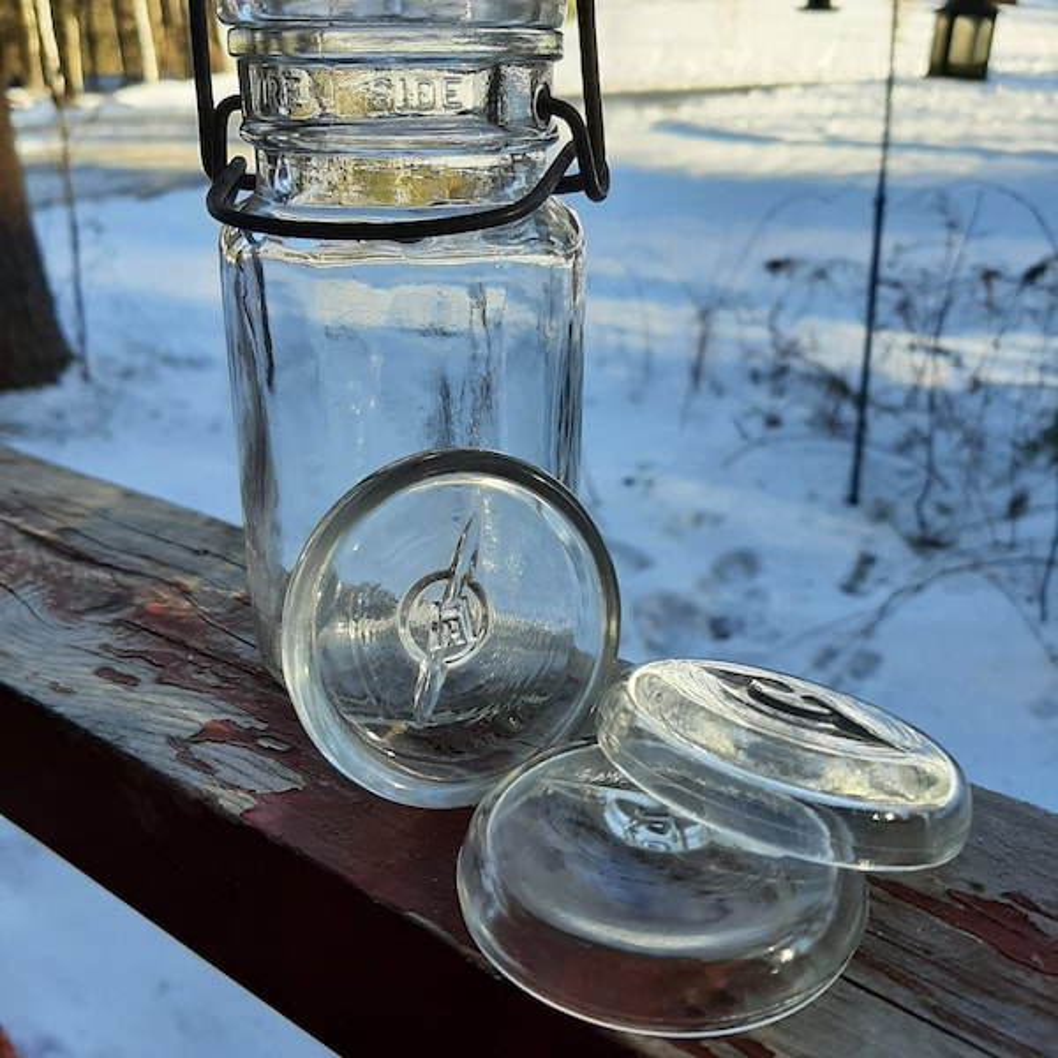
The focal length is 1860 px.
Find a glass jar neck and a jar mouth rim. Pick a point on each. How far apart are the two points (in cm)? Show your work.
Glass jar neck: pixel (395, 113), depth ~ 41.7 cm
Jar mouth rim: pixel (394, 44), depth ~ 41.4 cm
Difference in the image plane ~ 1.5 cm
Depth difference = 41.7 - 41.4 = 0.3 cm
Total distance = sqrt(difference in the image plane**2 + depth difference**2) = sqrt(1.5**2 + 0.3**2) = 1.5 cm
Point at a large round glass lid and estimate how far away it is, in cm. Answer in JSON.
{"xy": [644, 907], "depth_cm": 36.4}
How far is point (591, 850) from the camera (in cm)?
37.8
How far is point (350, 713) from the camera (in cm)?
41.1
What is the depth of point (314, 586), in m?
0.396
